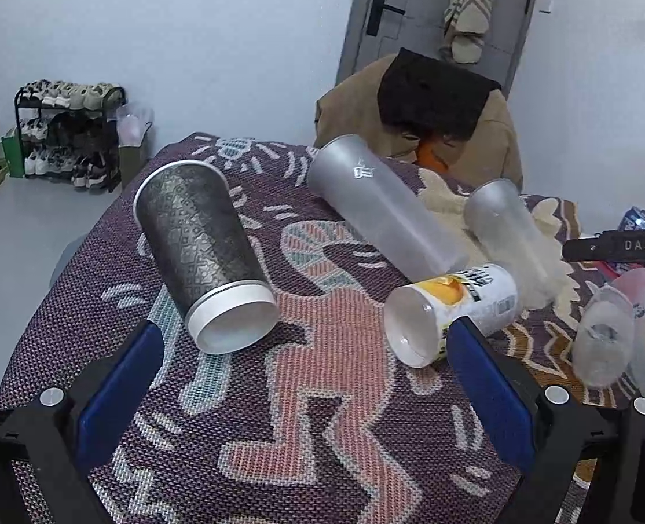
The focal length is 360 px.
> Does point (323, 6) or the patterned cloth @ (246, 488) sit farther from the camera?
point (323, 6)
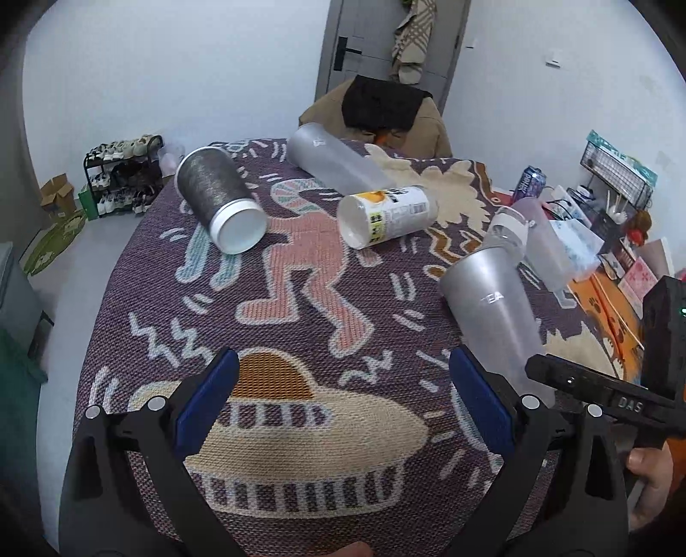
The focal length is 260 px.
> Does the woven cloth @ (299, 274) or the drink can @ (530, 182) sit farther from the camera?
the drink can
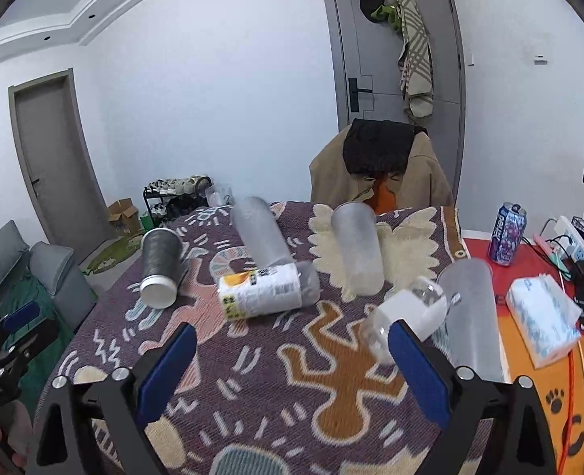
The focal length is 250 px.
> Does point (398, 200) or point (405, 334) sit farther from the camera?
point (398, 200)
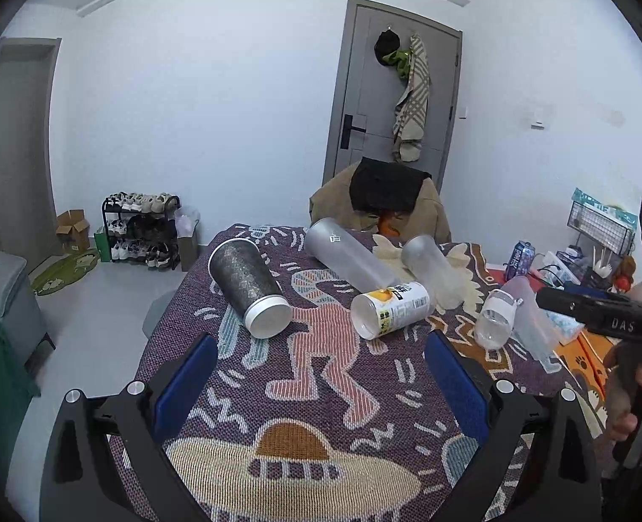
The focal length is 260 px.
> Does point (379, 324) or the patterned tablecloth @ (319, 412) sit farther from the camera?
point (379, 324)
